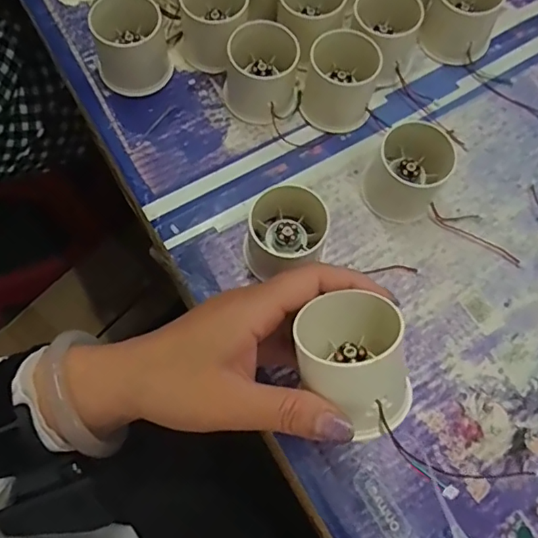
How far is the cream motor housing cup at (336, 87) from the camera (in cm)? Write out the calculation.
Edge pixels: (352, 29), (327, 132)
Physical span ≈ 7.9 cm
Span in pixels = √((352 − 327)² + (132 − 29)²) = 106 px
Focal length ≈ 530 px
Depth = focal length × physical span / span in pixels = 530 × 7.9 / 106 = 39.5 cm
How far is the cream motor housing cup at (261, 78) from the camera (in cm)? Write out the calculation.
Edge pixels: (261, 20), (261, 124)
Physical span ≈ 7.8 cm
Span in pixels = 124 − 20 = 104 px
Depth = focal length × physical span / span in pixels = 530 × 7.8 / 104 = 39.8 cm
